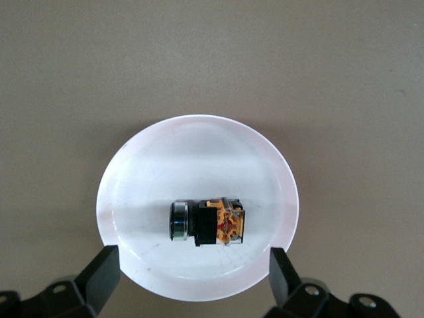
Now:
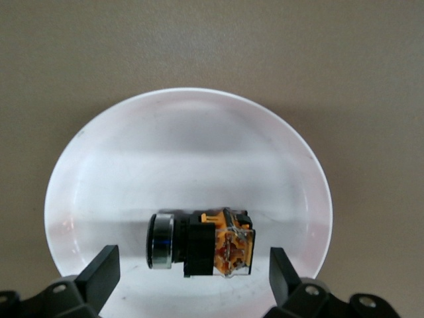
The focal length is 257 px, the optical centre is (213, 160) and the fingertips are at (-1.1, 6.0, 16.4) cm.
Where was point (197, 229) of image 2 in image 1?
[204, 211]
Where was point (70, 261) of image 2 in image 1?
[111, 238]
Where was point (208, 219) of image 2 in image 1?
[211, 204]
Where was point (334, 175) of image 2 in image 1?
[300, 172]
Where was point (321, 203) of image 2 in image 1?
[291, 193]
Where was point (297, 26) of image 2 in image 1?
[269, 71]
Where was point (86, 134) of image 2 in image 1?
[127, 147]
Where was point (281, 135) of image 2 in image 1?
[260, 145]
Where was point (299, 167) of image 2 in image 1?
[275, 167]
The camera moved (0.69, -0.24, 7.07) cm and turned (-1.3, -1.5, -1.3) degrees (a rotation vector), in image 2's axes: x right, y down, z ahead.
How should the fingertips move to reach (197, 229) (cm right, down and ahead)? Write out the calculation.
In image 1: (204, 211)
Lens distortion: small
Without the rotation = (204, 211) rotated by (1.3, 1.5, 1.3) degrees = (210, 205)
Shift in y = 205 - 229 = -24 px
Pixels from centre = 205 - 160 = 45 px
Depth = (focal length * move down - pixels from centre * move ahead) / shift = (257 * (-0.24) - 45 * 7.07) / (-24) = (-61.68 - 318.15) / (-24) = -379.83 / (-24) = 15.8 cm
Right of the camera = (x - centre x) * depth / focal length = (197 - 213) * 15.8 / 257 = -1.0 cm
Down from the camera = (y - centre y) * depth / focal length = (229 - 160) * 15.8 / 257 = 4.2 cm
From the fingertips = (right, down, depth) - fingertips = (-1.0, 4.2, 15.8) - (-1.1, 6.0, 16.4) = (0.1, -1.8, -0.6) cm
Would closing now pinch that exact spot? maybe
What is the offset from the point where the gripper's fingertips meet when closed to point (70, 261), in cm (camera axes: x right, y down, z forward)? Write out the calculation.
In image 1: (111, 238)
Lens distortion: small
Without the rotation = (111, 238) rotated by (1.3, 1.5, 1.3) degrees = (118, 229)
Shift in x = 118 - 70 = 48 px
Pixels from centre = 118 - 213 = -95 px
Depth = (focal length * move right - pixels from centre * move ahead) / shift = (257 * 0.69 - (-95) * 7.07) / 48 = (177.33 - (-671.65)) / 48 = 848.98 / 48 = 17.7 cm
Right of the camera ~ -10.0 cm
Down from the camera ~ 7.1 cm
From the fingertips = (right, down, depth) - fingertips = (-10.0, 7.1, 17.7) - (-1.1, 6.0, 16.4) = (-8.9, 1.1, 1.3) cm
Would closing now pinch that exact spot? no
